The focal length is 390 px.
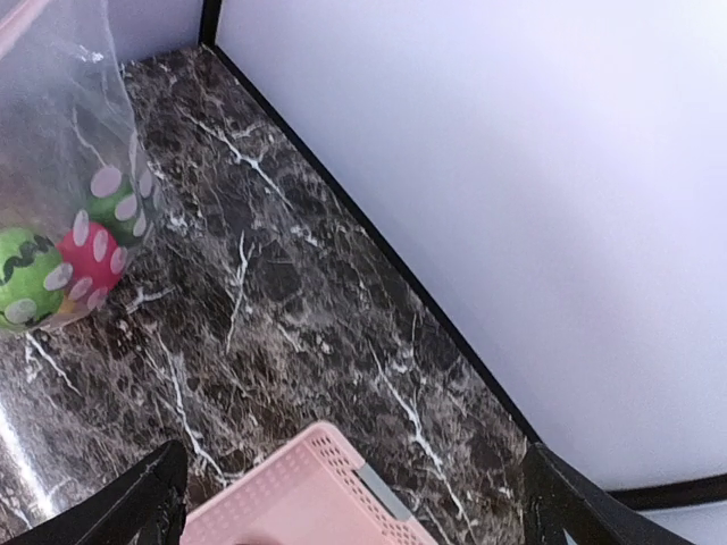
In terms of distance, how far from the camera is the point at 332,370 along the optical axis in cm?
47.9

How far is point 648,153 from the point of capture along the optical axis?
294mm

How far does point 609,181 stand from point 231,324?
1.513 feet

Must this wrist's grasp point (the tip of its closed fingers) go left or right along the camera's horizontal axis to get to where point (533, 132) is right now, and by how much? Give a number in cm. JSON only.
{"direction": "right", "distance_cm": 19.8}

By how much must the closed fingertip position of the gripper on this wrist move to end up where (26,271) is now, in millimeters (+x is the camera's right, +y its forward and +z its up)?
(-230, 114, 53)

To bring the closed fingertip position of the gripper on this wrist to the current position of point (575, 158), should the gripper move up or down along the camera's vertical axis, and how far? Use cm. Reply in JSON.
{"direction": "up", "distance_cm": 17.3}

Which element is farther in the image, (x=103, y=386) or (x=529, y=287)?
(x=529, y=287)

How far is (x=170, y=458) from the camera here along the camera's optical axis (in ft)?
0.277

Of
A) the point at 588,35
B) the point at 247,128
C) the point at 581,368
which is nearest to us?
the point at 588,35

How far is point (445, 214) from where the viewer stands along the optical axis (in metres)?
0.518

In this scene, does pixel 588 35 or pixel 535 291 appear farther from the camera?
pixel 535 291

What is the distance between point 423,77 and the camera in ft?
1.452

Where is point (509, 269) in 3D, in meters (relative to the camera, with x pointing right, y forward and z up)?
(0.205, 0.482, 0.004)

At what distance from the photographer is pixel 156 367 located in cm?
40.2

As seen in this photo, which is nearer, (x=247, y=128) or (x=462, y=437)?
(x=462, y=437)

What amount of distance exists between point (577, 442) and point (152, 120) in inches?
33.81

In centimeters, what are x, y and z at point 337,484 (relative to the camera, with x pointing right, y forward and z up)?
(-1.7, 41.1, -24.7)

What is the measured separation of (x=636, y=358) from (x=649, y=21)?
0.378 meters

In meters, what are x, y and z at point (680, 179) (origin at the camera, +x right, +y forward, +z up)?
(0.319, 0.277, 0.090)

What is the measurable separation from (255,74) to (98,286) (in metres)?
0.547

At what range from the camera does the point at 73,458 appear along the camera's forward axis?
31.6cm

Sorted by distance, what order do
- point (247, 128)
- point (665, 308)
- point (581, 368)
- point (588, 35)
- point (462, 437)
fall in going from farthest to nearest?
point (247, 128), point (462, 437), point (581, 368), point (665, 308), point (588, 35)

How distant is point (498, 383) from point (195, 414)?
1.482ft

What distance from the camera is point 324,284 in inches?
20.94

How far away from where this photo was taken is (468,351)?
23.12 inches

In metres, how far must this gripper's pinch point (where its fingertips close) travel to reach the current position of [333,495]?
0.372

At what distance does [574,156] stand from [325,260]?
352mm
